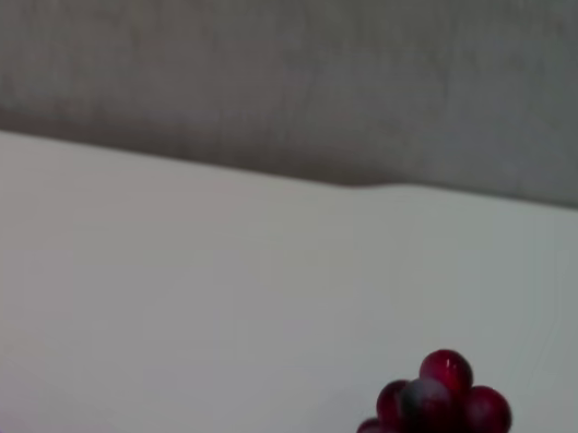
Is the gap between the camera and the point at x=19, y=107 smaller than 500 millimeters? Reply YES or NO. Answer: NO
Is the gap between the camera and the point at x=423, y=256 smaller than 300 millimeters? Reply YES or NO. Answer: NO
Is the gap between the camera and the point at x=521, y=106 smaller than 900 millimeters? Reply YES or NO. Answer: YES
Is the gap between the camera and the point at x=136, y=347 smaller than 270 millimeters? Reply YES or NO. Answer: NO
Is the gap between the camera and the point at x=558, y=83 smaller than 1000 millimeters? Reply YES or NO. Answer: YES
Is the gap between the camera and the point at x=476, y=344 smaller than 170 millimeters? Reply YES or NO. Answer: NO
